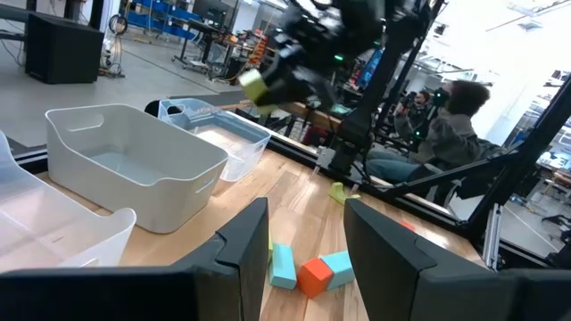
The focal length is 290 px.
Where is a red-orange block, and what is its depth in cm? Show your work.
Location: (316, 273)
Opposite edges: (301, 290), (325, 265)
Size in the image = √((325 - 301)² + (290 - 265)²) = 35 px
True size ≈ 4.1 cm
Depth = focal length × true size / size in the image = 290 × 4.1 / 35 = 34.0 cm
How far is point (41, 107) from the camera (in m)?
2.370
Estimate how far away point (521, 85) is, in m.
3.947
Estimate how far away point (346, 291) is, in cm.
37.4
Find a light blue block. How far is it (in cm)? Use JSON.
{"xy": [282, 267], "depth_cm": 34.6}
